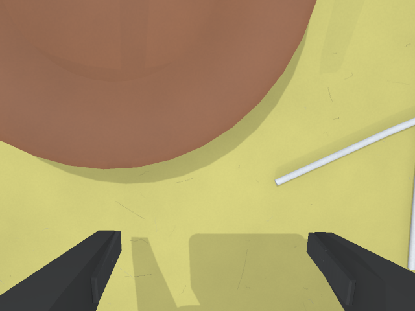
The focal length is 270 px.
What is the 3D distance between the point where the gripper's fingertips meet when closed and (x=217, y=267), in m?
0.044

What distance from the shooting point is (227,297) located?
0.149 m

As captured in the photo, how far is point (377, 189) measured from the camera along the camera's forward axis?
142mm

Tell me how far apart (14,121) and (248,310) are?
149mm

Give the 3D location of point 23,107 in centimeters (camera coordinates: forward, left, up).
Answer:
(10.4, 7.4, 1.9)

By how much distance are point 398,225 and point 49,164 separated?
0.179 meters

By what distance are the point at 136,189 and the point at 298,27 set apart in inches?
3.85

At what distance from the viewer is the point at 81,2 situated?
0.350ft

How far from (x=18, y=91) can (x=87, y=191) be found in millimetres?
53

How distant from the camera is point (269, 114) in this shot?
128 mm

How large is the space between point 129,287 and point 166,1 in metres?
0.140

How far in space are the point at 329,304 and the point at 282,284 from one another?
31mm

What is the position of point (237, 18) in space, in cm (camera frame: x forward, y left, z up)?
(10.9, -1.2, 5.5)

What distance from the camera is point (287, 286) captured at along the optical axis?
0.151m

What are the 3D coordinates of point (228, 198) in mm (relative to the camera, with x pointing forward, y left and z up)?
(136, -10, -22)

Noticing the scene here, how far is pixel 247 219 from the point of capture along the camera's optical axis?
0.140 m

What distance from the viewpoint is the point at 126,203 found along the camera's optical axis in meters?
0.132

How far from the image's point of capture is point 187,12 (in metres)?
0.111

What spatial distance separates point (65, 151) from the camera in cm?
10.5
